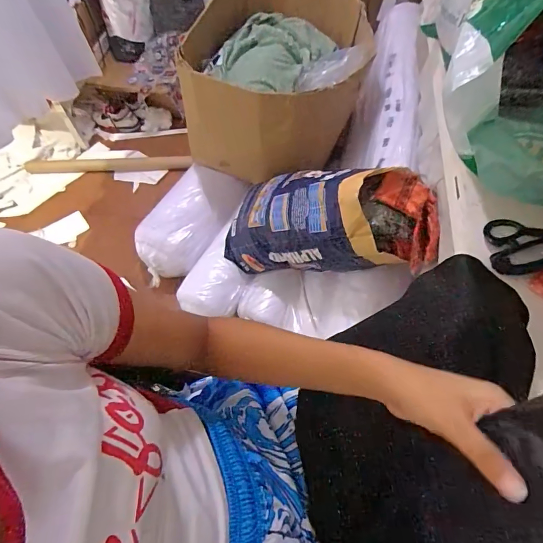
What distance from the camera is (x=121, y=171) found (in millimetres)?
1886

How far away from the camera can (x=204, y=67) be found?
132.4 cm

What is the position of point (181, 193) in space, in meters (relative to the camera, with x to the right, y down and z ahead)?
(-0.356, -0.311, 1.494)

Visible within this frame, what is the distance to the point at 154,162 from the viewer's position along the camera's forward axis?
1.850 meters

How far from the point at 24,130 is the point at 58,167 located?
305 millimetres

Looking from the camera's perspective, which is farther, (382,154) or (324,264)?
(382,154)

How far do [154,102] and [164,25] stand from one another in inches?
13.67

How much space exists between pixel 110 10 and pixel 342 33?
44.33 inches

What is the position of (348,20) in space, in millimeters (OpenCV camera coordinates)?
(293, -960, 1438)

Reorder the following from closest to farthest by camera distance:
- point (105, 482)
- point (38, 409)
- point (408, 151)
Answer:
1. point (38, 409)
2. point (105, 482)
3. point (408, 151)

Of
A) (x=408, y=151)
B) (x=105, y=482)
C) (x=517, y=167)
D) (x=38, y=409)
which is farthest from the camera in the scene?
(x=408, y=151)

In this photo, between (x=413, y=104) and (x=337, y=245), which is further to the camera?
(x=413, y=104)

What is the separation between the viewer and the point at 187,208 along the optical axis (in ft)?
4.833

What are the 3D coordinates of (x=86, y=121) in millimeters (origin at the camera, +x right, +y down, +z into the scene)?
(-968, -783, 1970)

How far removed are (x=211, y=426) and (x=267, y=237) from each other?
0.788 meters

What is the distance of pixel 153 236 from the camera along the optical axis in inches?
56.41

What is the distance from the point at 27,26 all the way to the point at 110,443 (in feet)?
5.750

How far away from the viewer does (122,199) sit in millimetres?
1890

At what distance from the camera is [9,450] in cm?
18.8

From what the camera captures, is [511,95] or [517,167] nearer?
[517,167]

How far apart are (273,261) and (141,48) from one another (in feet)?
4.702

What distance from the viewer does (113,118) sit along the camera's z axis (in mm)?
1977

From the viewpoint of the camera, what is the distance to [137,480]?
0.242 metres
